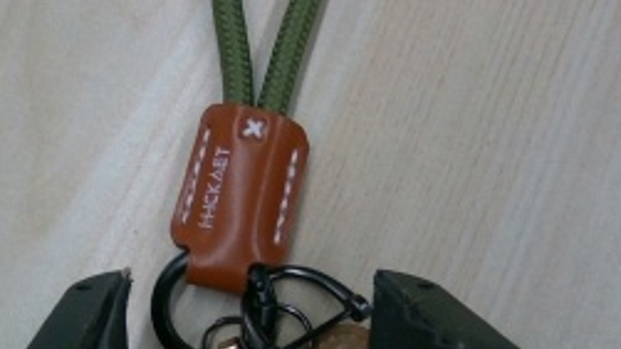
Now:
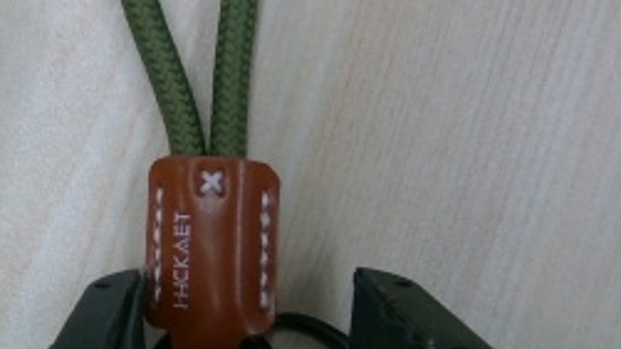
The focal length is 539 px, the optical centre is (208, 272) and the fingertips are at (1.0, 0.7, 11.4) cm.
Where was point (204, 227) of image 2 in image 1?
[239, 162]
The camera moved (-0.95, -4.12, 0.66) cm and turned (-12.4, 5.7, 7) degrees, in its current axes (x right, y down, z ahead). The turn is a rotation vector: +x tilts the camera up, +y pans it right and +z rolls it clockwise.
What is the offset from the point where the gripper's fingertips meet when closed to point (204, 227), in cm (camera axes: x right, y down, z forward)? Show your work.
Match in image 1: (239, 162)
Lens distortion: small
Corrected for the turn = (239, 162) rotated by (12.4, -5.7, -7) degrees = (163, 33)
Parallax in y = 33 − 227 = -194 px
Pixels from centre = 33 − 272 = -239 px
Depth = (focal length × move down − pixels from centre × move ahead) ÷ parallax = (539 × (-4.12) − (-239) × 0.66) ÷ (-194) = (-2220.68 − (-157.74)) ÷ (-194) = -2062.94 ÷ (-194) = 10.6 cm
Right of the camera = (x − centre x) × depth ÷ focal length = (204 − 208) × 10.6 ÷ 539 = -0.1 cm
Down from the camera = (y − centre y) × depth ÷ focal length = (227 − 272) × 10.6 ÷ 539 = -0.9 cm
Offset = (right, down, depth) − fingertips = (-0.1, -0.9, 10.6) − (1.0, 0.7, 11.4) = (-1.1, -1.6, -0.8) cm
Would closing now pinch that exact spot? maybe
